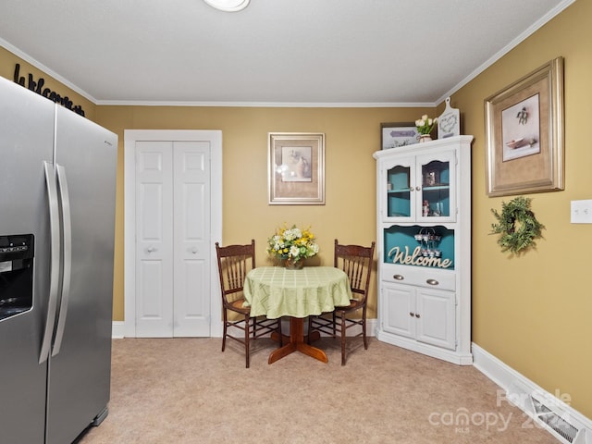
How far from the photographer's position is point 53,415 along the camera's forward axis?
1.45 metres

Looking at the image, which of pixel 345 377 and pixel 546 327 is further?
pixel 345 377

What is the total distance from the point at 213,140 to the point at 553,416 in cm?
360

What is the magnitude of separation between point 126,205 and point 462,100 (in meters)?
3.64

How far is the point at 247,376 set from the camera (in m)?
2.44

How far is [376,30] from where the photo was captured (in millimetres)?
1980

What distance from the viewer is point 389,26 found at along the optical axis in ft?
6.38

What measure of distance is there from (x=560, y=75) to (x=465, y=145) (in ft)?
2.79

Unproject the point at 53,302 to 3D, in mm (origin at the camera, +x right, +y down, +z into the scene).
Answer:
(-1163, 388, 1381)

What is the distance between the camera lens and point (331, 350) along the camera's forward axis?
9.47 feet

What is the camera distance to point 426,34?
2041 mm

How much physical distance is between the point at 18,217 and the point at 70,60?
6.08ft

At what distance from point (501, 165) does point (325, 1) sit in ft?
5.78

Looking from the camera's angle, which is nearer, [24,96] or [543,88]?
[24,96]

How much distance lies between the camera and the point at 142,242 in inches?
126

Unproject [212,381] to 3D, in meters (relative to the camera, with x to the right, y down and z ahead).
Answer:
(-0.69, 1.31, 2.36)

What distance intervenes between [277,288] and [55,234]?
1.56 meters

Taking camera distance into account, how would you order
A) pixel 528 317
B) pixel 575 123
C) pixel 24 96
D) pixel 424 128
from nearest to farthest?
pixel 24 96 < pixel 575 123 < pixel 528 317 < pixel 424 128

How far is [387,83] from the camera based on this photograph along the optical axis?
2785 mm

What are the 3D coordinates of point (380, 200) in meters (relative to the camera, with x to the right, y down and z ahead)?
(0.91, -0.23, 3.09)

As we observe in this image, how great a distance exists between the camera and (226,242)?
3.25 metres

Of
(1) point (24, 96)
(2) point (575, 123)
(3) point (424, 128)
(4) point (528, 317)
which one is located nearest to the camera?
(1) point (24, 96)
